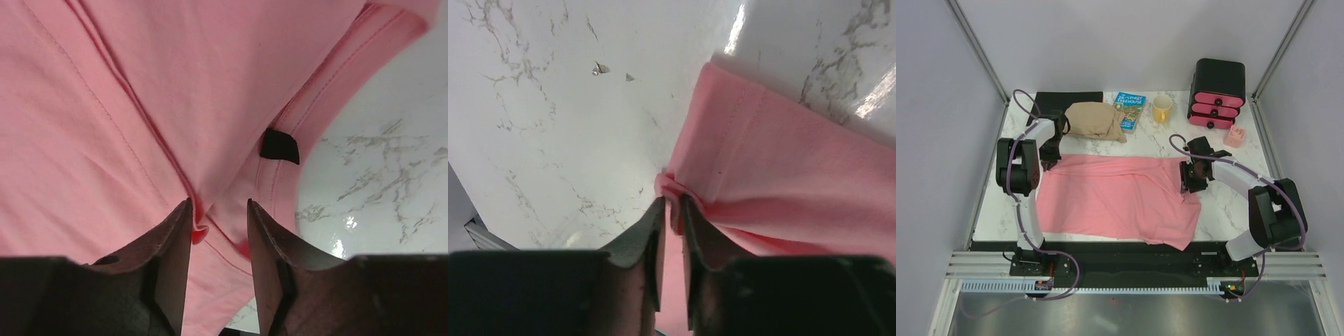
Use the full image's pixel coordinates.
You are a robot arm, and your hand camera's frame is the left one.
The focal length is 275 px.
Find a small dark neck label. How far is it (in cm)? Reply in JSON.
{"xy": [279, 146], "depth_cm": 13.8}
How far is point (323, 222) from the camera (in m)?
0.169
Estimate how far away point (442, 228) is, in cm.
15.7
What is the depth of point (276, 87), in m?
0.122
